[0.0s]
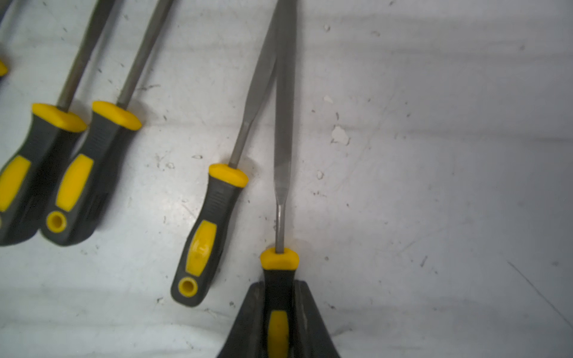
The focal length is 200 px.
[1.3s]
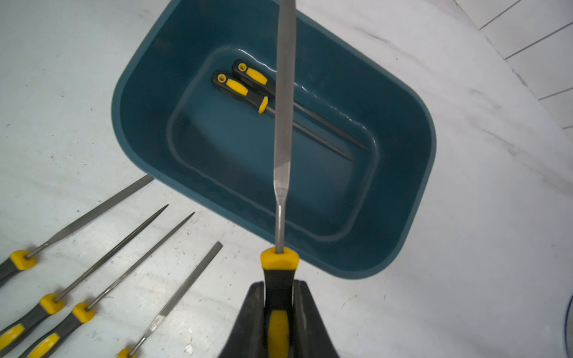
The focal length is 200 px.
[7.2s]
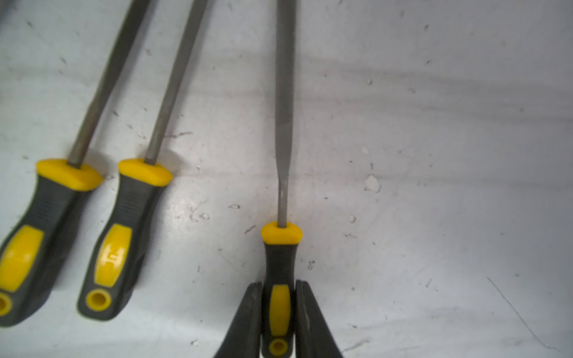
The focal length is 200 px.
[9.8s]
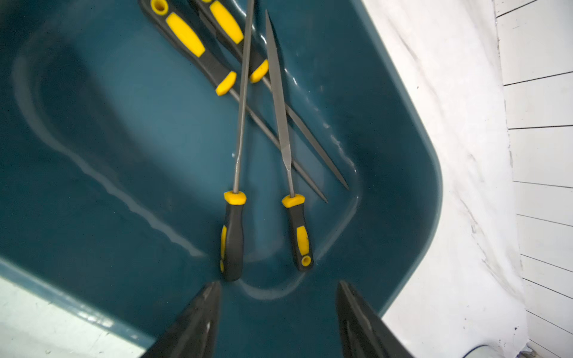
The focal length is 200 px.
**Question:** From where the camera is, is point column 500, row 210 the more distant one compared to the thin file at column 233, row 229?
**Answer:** yes

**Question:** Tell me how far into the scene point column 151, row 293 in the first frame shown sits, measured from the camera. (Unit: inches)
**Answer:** 3.9 inches

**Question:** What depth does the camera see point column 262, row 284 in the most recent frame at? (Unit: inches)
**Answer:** 6.5 inches

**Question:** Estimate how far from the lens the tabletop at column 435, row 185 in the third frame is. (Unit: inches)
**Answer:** 4.0 inches

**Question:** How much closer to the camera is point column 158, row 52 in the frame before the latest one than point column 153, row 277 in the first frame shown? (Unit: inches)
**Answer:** 1.0 inches

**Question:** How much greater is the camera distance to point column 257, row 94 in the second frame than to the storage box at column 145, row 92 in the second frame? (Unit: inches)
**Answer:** 2.2 inches

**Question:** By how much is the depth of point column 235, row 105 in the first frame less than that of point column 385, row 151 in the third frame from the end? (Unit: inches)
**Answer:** 5.7 inches

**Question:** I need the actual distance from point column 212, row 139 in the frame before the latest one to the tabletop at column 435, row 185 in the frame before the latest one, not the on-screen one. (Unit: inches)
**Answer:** 4.3 inches

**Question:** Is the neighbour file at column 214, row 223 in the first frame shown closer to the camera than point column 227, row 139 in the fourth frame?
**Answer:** yes

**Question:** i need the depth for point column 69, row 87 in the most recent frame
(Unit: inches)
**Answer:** 4.3 inches

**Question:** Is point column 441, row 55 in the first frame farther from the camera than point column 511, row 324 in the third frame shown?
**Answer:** no

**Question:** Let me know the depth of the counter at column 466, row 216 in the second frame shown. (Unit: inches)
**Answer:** 10.1 inches

